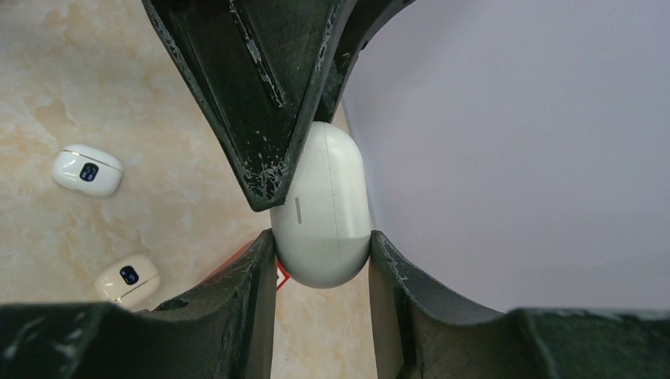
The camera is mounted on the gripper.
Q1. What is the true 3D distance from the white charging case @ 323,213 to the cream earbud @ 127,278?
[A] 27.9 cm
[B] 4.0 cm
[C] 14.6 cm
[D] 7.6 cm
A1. A

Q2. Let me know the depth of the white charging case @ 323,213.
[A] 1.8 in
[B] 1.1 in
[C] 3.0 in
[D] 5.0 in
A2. D

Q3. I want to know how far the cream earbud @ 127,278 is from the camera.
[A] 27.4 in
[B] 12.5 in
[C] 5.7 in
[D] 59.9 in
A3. B

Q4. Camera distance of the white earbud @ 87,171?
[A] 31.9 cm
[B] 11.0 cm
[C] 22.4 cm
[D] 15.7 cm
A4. A

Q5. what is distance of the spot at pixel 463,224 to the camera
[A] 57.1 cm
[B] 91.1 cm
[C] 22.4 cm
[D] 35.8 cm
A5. A

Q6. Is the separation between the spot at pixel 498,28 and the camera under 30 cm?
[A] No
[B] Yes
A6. A

